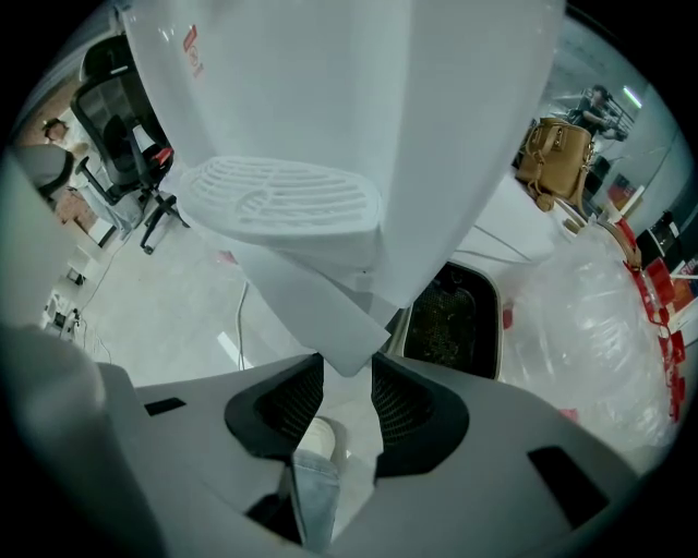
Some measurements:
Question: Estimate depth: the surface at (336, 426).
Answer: approx. 13.5 in

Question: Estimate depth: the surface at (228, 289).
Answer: approx. 22.1 in

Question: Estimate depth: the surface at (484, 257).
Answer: approx. 12.8 in

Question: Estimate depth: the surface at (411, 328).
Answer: approx. 13.2 in

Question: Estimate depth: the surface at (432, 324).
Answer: approx. 13.1 in

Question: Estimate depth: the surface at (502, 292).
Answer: approx. 11.2 in

